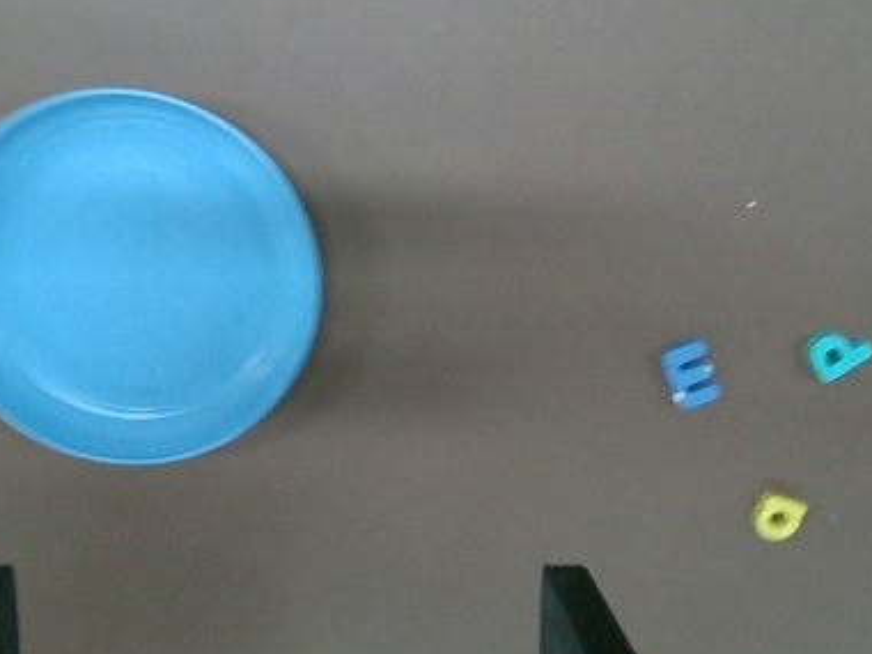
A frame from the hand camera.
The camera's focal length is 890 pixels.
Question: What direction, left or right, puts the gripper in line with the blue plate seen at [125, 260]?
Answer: left

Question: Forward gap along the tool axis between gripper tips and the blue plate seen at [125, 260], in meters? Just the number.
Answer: 0.308

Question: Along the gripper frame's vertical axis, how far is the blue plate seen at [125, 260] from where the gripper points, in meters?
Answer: up by 0.029

